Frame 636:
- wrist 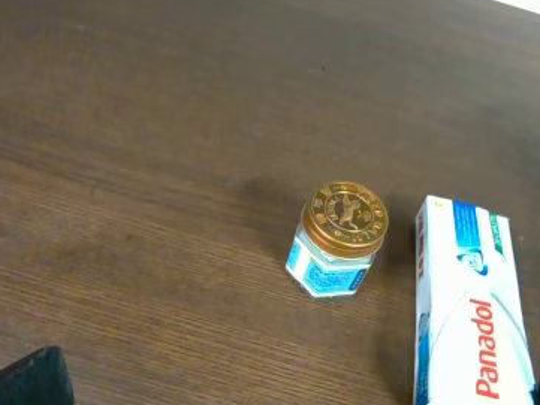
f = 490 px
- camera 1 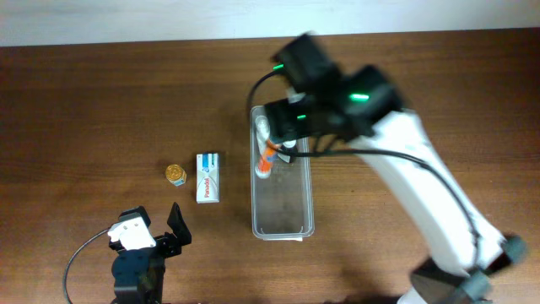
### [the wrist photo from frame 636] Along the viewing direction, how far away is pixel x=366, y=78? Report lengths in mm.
Around 390 mm

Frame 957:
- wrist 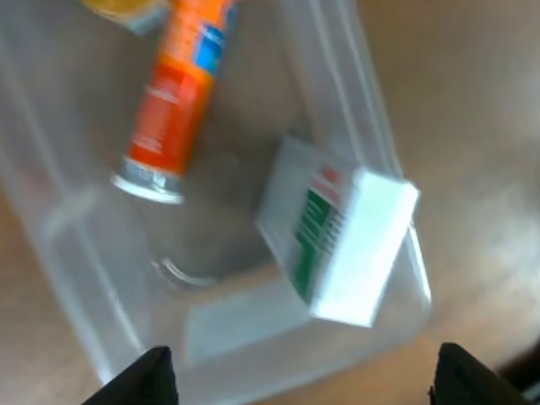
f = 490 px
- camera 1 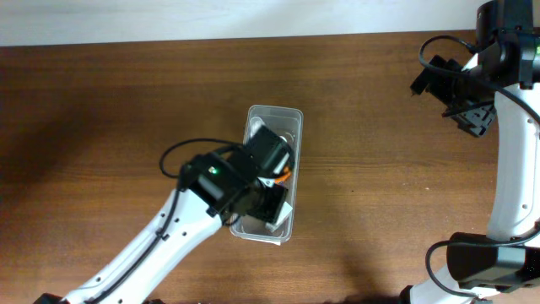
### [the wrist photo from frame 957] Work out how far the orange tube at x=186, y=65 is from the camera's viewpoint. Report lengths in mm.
Around 231 mm

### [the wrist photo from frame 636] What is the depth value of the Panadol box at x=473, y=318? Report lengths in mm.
Around 223 mm

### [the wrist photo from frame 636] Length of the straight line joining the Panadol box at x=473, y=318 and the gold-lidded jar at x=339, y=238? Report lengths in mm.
Around 77 mm

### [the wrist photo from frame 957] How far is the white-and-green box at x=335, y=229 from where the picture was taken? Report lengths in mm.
Around 159 mm

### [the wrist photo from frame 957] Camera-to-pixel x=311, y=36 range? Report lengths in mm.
Around 264 mm

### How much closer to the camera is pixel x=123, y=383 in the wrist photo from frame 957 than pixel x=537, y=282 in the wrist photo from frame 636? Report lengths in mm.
200 mm

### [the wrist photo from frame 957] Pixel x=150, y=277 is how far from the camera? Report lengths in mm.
Around 285 mm

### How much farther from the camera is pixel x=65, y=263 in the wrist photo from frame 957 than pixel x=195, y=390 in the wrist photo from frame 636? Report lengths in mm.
66 mm

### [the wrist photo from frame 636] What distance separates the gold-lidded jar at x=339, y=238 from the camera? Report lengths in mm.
Around 215 mm

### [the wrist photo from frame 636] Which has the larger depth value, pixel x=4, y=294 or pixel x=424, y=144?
Pixel x=424, y=144

